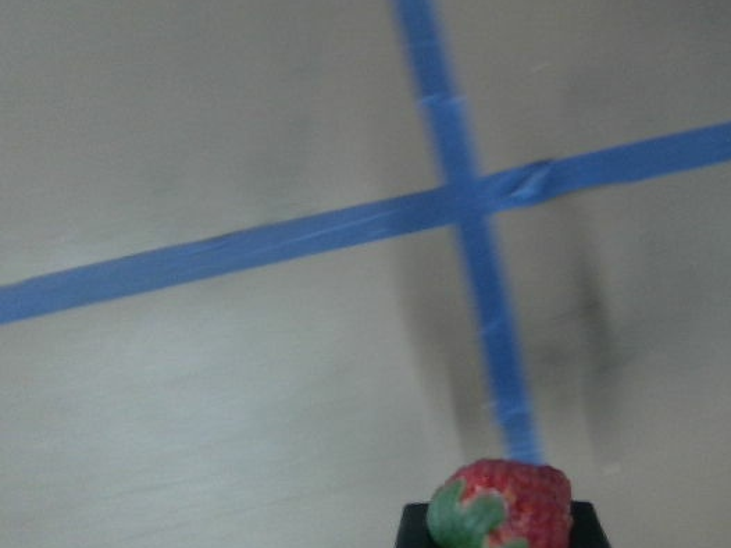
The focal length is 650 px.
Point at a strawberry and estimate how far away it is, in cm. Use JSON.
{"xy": [498, 516], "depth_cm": 12.7}
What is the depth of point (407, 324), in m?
0.178
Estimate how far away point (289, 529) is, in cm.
19.2
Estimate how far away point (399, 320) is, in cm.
17.8
